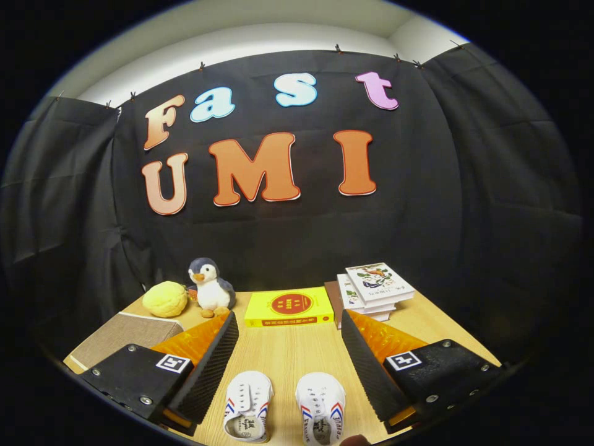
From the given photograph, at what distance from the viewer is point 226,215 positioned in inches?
32.09

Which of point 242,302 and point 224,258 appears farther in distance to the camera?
point 224,258

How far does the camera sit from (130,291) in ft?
2.711

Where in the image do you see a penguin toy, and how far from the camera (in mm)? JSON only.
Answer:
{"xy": [210, 287], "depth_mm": 578}

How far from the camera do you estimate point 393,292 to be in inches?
18.75

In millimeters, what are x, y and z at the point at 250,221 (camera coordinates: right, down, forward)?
(-188, -8, 815)

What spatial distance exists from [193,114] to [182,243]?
713 millimetres

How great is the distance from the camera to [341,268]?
0.832 meters

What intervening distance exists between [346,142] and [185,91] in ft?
2.877

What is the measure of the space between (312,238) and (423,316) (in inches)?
21.15

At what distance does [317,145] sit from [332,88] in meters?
0.347

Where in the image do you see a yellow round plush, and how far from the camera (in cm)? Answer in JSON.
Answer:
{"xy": [165, 298], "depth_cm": 52.1}

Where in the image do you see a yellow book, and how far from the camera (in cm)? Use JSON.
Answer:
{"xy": [288, 308], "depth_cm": 54.9}

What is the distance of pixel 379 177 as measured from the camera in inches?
30.35

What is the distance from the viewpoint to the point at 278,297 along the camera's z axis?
24.36 inches

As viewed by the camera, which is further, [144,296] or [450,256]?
[450,256]

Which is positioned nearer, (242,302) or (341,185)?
(242,302)

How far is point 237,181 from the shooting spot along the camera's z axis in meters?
0.780

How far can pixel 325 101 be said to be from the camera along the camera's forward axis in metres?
0.715

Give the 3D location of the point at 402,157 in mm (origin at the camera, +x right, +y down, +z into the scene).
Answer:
(457, -330, 753)

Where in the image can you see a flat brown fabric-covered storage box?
[124, 336]
